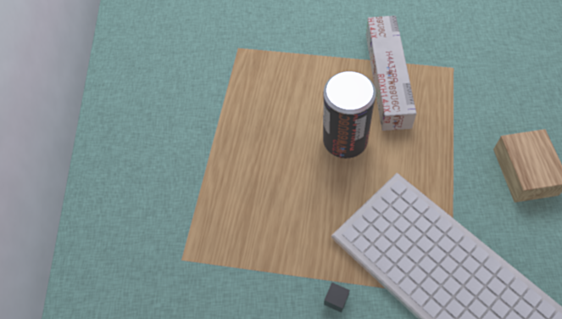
(1) Based on this photo, what's the distance between the block at <531, 165> and the box at <390, 74>? Give it in millimeters.
Solution: 232mm
(2) How far does the cube at <336, 297> lie from the point of view of this shot? Give it in millimeters.
Solution: 617mm
(3) How far does the block at <531, 165> lie from the point of view of this shot? Give it in millimeters.
Solution: 670mm
(4) Nearer to camera: the box at <390, 74>, or the can at <347, 114>?
Solution: the can
(5) Which of the spot at <369, 204> and the spot at <520, 6> is the camera farther from?
Solution: the spot at <520, 6>
(6) Which lies at the greater depth: the spot at <313, 101> or the spot at <90, 314>?
Solution: the spot at <313, 101>
